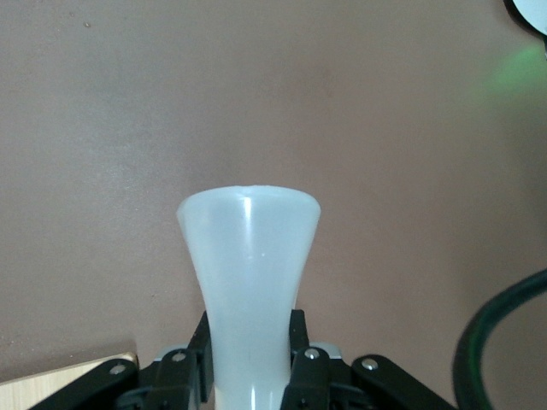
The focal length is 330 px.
Between the sauce bottle seen at (249,283) and point (364,307), the greater distance from the camera belongs to point (364,307).
Between point (83,143) and point (474,274), the greater distance from the camera belongs to point (474,274).
Along the camera's viewing axis, point (432,243) is 371 millimetres out.
The z-distance from the camera to point (349,208) is 355 millimetres.
